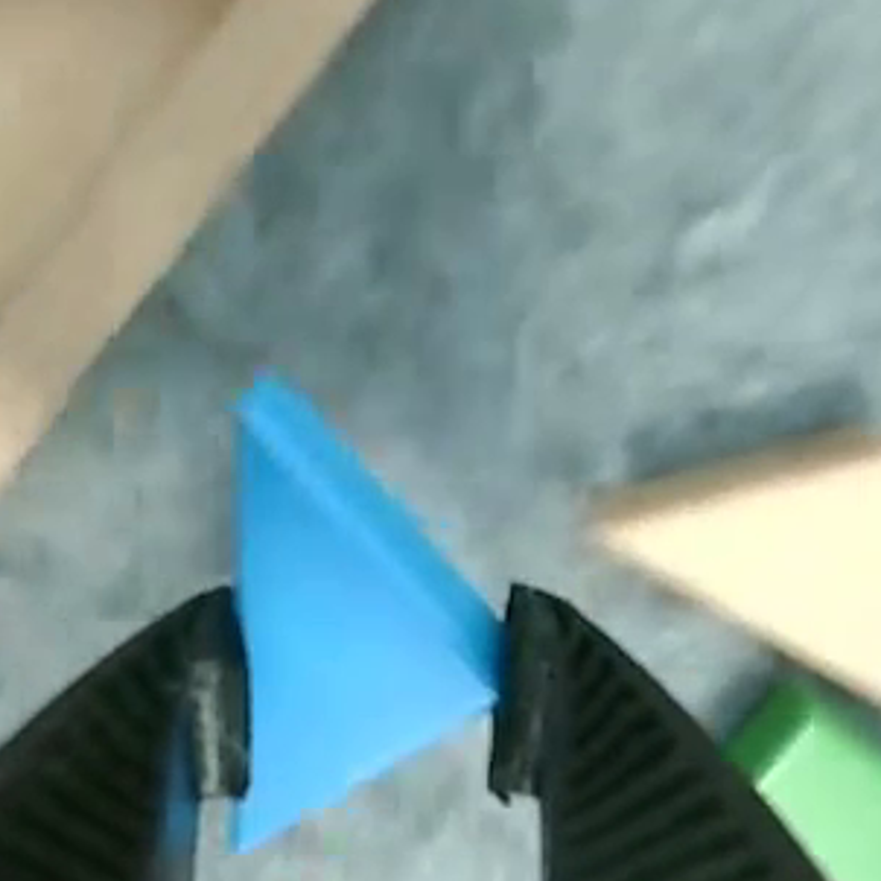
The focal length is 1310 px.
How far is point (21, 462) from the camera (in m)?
0.14
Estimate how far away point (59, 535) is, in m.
0.14
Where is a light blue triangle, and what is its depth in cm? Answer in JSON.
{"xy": [334, 593], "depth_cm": 11.3}
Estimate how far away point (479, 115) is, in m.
0.13
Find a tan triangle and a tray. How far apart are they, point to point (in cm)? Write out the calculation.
Tan triangle: at (792, 564), depth ≈ 14.0 cm
Tray: at (188, 182), depth ≈ 12.6 cm
Difference in the image plane ≈ 7.3 cm
Depth difference = 14.0 - 12.6 = 1.4 cm
Total distance = √(difference in the image plane² + depth difference²) = √(7.3² + 1.4²) = 7.4 cm
